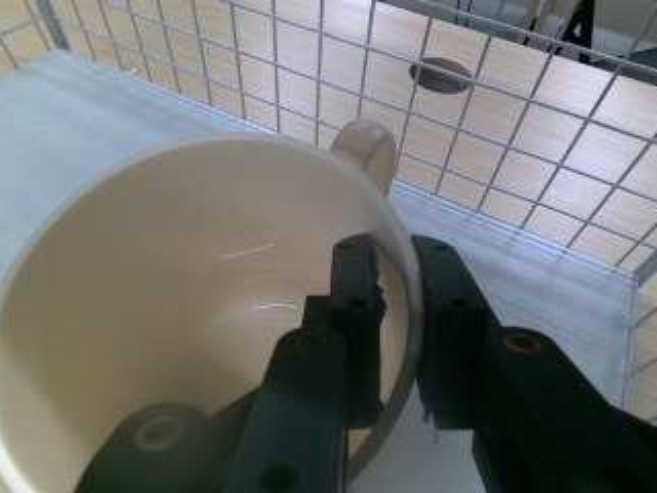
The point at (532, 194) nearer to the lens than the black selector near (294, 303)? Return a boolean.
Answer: I don't see any black selector in this image.
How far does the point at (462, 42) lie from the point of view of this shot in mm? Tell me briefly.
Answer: It's roughly 387 millimeters from the lens.
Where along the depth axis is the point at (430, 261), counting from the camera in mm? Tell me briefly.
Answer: Roughly 91 millimeters from the viewpoint.
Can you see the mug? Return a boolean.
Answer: True
